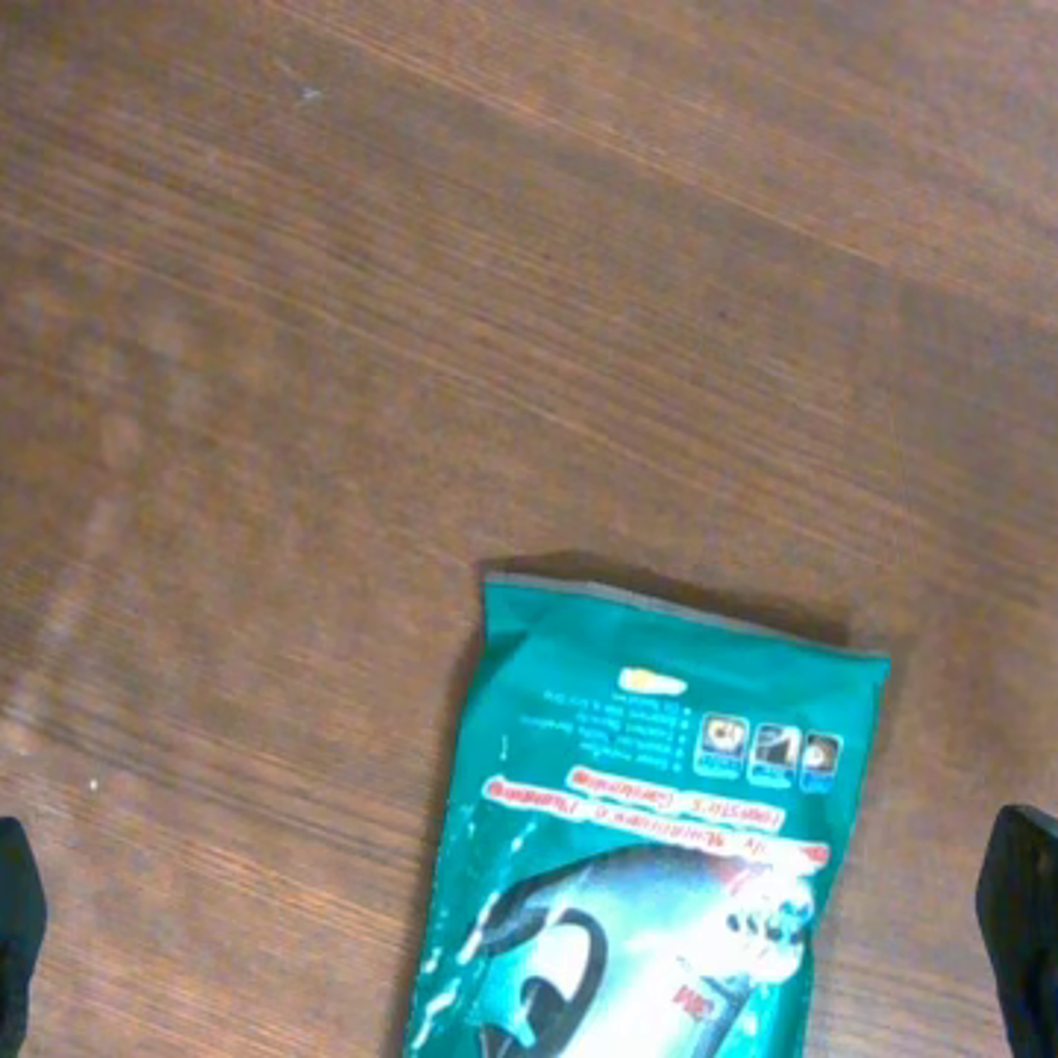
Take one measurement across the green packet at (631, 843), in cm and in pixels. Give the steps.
Actual span ≈ 12.9 cm
Endpoints: (447, 810), (832, 880)
Apparent span = √((832 - 447)² + (880 - 810)²) = 391 px
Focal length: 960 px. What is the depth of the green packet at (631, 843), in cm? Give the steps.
Distance from the camera = focal length × actual span / apparent span = 960 × 12.9 / 391 = 31.7 cm
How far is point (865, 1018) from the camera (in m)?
0.331
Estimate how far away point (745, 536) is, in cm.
34.5
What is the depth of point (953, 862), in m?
0.338
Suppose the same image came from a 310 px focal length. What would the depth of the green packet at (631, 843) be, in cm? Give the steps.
Distance from the camera = focal length × actual span / apparent span = 310 × 12.9 / 391 = 10.2 cm
